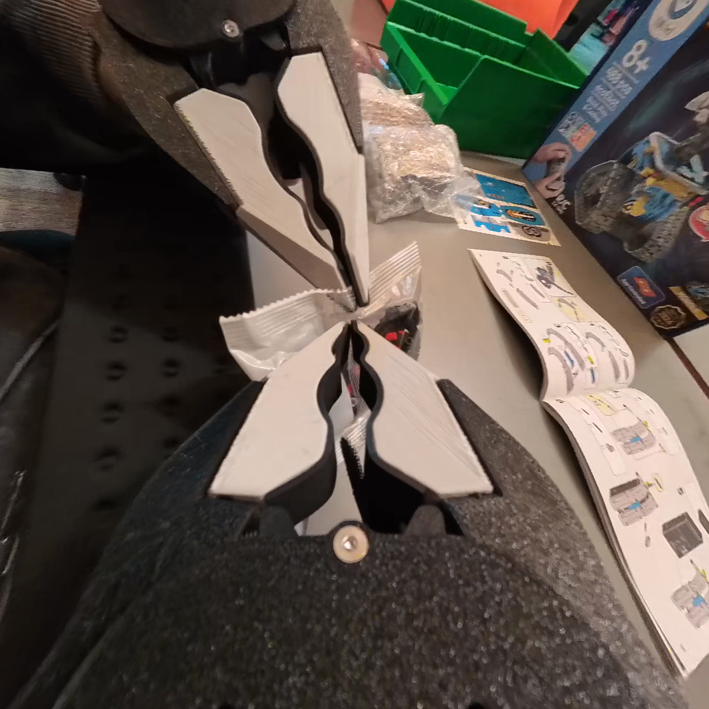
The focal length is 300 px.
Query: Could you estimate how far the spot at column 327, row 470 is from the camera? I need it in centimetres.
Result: 7.1
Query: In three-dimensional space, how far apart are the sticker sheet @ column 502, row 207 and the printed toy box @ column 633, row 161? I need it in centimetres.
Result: 14.4
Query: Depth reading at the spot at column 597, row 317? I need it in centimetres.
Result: 32.4
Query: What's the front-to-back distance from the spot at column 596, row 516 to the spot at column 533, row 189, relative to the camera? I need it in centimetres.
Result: 23.3
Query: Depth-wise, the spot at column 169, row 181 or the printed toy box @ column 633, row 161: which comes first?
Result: spot at column 169, row 181
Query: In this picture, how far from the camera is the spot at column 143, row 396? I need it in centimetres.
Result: 14.9
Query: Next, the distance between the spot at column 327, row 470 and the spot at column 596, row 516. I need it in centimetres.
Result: 26.4
